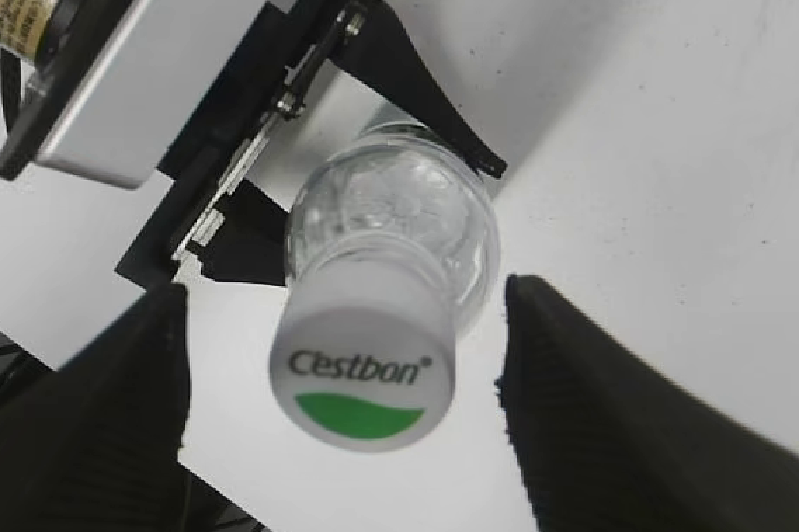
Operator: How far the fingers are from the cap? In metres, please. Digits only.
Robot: 0.010
